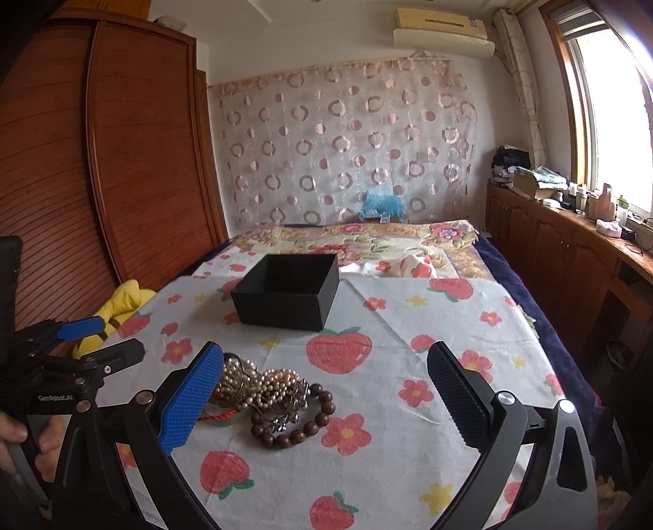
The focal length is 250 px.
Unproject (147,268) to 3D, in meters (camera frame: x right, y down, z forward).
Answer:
(-0.777, -0.026, 0.898)

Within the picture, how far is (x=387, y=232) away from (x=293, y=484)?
1360mm

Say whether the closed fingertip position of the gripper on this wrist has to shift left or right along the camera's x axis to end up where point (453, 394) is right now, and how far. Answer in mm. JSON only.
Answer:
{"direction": "right", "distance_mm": 46}

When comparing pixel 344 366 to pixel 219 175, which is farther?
pixel 219 175

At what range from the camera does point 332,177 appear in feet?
6.769

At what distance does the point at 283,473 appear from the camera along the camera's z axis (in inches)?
6.34

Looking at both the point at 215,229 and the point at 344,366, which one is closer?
the point at 344,366

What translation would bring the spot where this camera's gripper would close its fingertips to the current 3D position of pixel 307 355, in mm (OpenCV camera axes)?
(-22, 60, 161)

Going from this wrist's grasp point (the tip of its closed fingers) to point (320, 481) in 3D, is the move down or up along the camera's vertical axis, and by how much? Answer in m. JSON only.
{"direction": "down", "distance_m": 0.131}

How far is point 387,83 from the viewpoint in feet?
5.204

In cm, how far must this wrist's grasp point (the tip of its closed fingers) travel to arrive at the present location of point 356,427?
12.8

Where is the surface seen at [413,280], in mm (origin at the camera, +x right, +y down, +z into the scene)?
(153, 9, 417)

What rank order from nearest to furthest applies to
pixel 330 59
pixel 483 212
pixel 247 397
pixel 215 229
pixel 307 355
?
1. pixel 247 397
2. pixel 307 355
3. pixel 215 229
4. pixel 330 59
5. pixel 483 212

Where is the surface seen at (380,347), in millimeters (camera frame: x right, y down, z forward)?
(66, 87, 289)

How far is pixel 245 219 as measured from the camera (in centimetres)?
235.8

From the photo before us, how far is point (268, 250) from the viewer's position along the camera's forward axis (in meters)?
1.331

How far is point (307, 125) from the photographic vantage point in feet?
6.135

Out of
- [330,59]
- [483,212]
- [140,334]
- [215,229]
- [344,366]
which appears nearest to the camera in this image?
[344,366]

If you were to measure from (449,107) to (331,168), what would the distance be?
1197 millimetres

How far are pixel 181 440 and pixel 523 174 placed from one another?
1969mm

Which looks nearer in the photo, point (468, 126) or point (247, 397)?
point (247, 397)

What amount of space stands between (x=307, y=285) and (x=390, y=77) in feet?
6.827

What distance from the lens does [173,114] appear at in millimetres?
916

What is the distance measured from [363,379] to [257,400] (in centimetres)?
11.2

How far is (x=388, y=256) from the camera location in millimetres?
1157

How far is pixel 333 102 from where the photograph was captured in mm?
1744

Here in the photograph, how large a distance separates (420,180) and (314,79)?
1280 mm
